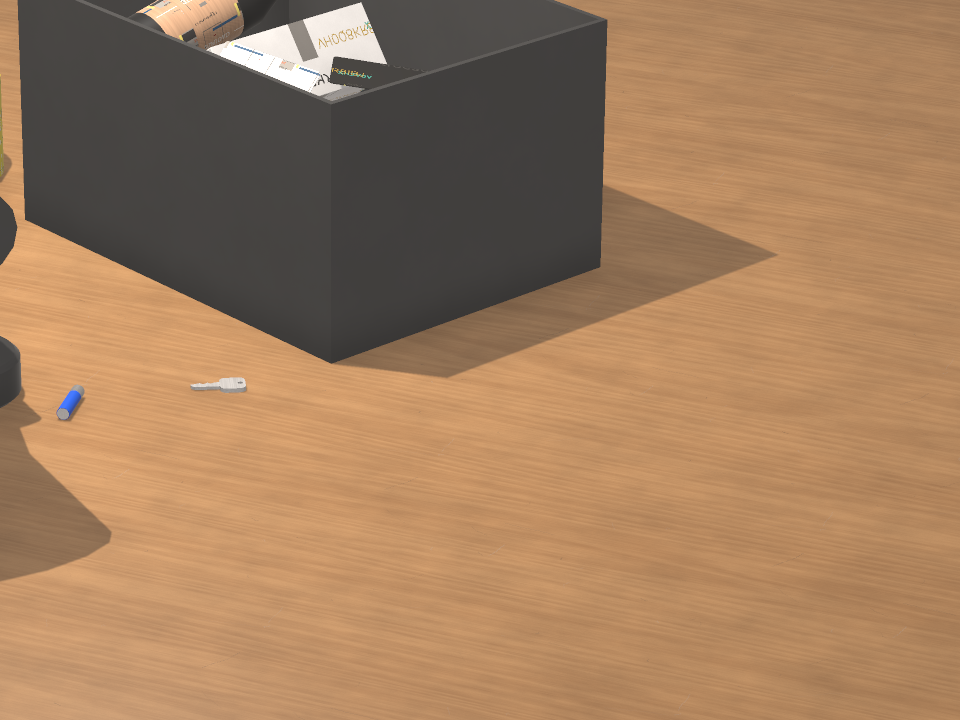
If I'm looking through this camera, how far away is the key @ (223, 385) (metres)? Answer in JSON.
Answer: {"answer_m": 3.23}
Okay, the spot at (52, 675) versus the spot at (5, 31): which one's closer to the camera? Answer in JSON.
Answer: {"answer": "spot at (52, 675)"}
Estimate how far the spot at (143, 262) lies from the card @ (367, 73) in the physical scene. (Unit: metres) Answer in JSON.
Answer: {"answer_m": 0.24}
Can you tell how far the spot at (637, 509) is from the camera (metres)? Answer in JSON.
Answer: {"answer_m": 3.05}
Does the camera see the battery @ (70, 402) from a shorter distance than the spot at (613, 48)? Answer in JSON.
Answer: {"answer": true}
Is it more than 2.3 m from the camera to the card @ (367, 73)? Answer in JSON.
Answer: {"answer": true}
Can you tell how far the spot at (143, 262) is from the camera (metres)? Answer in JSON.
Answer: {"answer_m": 3.43}
